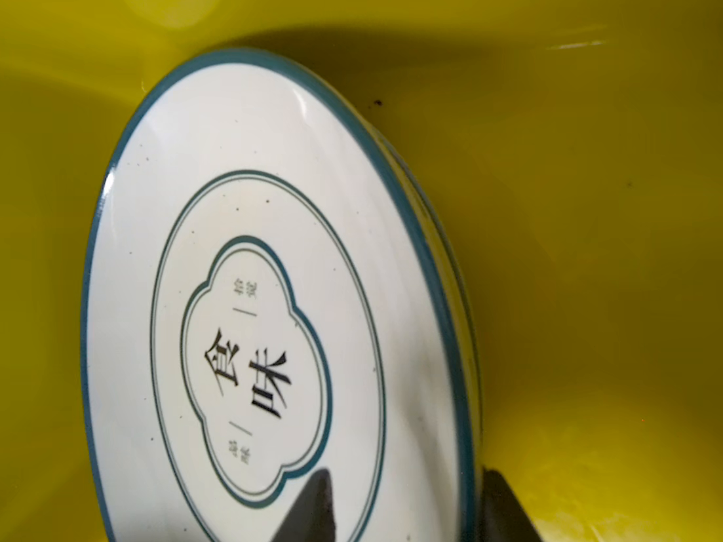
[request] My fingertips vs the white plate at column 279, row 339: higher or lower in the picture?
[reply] Lower.
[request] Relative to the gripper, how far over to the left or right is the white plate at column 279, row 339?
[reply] Left 4.1 centimetres.
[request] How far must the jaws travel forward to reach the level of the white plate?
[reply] 5.7 centimetres.
